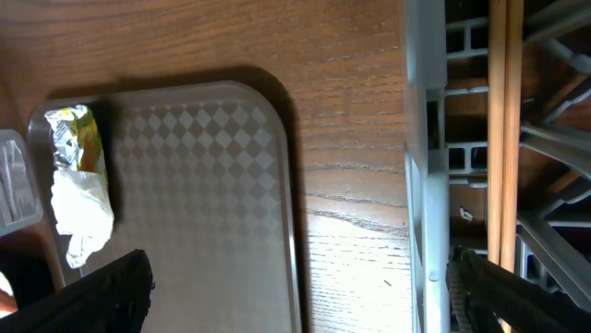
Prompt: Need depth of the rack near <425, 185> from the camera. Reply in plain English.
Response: Looking through the camera, the rack near <425, 185> is about 10.5 centimeters away.

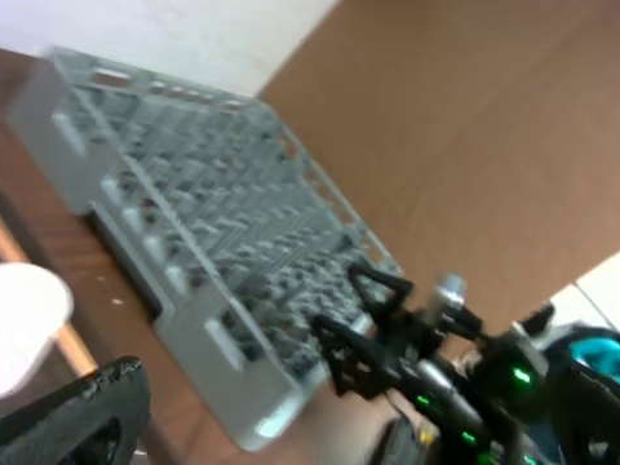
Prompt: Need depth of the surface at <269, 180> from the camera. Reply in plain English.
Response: Looking through the camera, the surface at <269, 180> is about 77.8 centimeters away.

